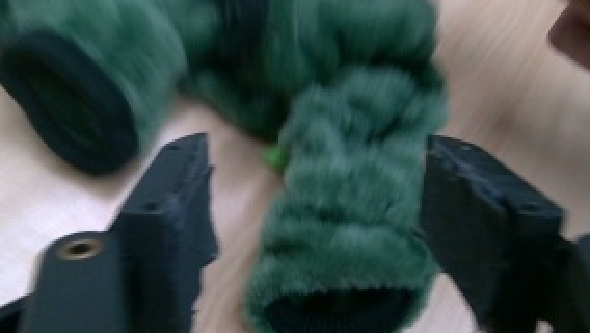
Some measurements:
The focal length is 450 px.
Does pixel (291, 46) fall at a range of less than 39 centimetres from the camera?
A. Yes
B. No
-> A.
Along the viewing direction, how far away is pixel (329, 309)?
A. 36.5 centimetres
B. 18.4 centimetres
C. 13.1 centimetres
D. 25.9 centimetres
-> C.
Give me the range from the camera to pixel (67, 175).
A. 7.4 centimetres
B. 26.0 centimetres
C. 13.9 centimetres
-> C.
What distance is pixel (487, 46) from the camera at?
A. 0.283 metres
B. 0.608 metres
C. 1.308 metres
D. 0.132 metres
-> A.
